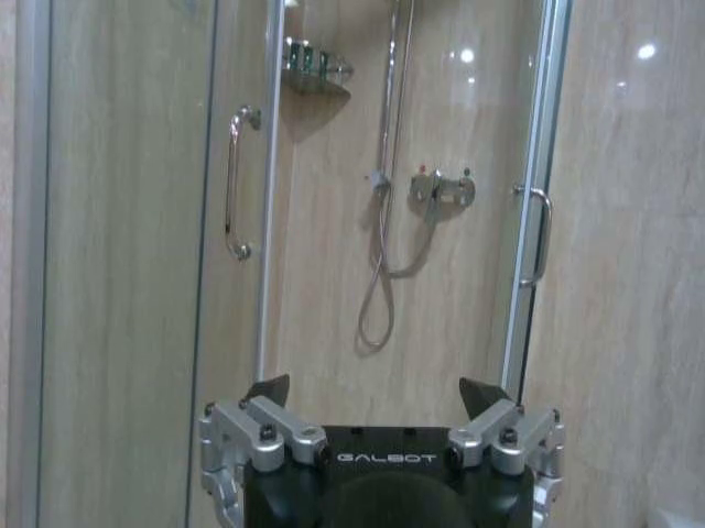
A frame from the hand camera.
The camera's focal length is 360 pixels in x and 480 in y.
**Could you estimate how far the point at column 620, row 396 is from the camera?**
103.7 cm

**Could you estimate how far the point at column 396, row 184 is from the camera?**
123.9 cm

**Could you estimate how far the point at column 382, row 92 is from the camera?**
124.6 cm

